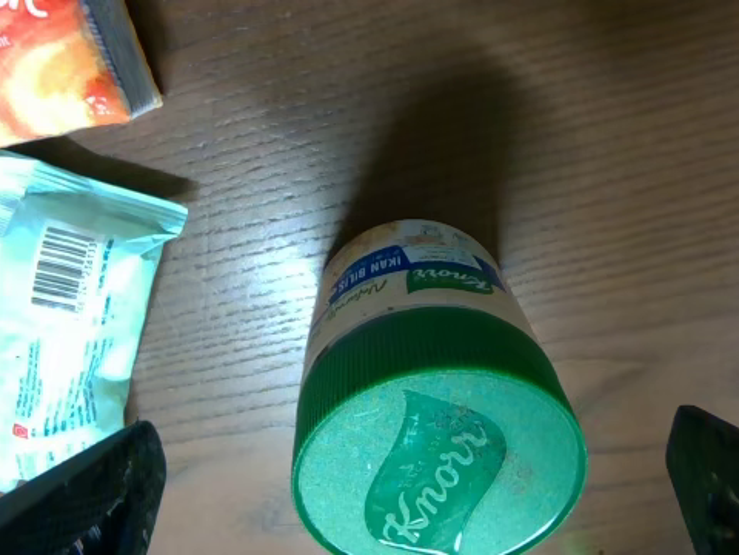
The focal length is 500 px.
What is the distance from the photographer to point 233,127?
6.13 inches

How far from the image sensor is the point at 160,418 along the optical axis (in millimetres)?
208

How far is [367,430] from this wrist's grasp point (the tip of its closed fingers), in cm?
1.1

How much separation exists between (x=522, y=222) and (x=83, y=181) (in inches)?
5.49

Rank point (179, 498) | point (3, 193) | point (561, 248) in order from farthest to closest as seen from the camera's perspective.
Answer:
point (179, 498) → point (561, 248) → point (3, 193)

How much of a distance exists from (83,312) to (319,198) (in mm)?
78

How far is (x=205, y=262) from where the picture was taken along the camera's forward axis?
0.580 ft

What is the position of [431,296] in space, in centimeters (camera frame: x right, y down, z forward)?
(1.5, 0.5, 11.7)

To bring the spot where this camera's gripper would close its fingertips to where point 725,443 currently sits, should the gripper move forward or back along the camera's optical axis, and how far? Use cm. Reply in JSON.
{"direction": "back", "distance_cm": 2.0}

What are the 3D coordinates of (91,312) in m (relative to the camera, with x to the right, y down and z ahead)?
(-0.083, 0.010, 0.155)

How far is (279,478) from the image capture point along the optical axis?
22.4 cm

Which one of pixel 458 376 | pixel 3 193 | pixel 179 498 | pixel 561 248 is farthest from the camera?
pixel 179 498

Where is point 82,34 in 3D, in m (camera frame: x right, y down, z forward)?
(-0.066, -0.056, 0.119)

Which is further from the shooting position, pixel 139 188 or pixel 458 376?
pixel 139 188

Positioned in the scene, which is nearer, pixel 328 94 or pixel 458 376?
pixel 458 376

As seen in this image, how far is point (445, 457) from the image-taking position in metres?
0.104

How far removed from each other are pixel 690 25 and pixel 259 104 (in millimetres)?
131

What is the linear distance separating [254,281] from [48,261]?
60mm

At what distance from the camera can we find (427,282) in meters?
0.122

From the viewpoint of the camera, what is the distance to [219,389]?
0.661ft

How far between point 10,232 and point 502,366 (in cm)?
13.9

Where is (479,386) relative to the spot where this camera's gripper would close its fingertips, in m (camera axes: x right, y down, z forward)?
(0.015, -0.013, 0.002)

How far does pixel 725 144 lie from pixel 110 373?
0.225m

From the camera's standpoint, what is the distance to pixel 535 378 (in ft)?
0.323

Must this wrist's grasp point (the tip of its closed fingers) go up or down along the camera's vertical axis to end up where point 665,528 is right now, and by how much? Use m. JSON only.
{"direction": "down", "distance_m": 0.094}

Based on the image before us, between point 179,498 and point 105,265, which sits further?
point 179,498

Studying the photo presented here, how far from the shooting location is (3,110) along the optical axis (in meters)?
0.125
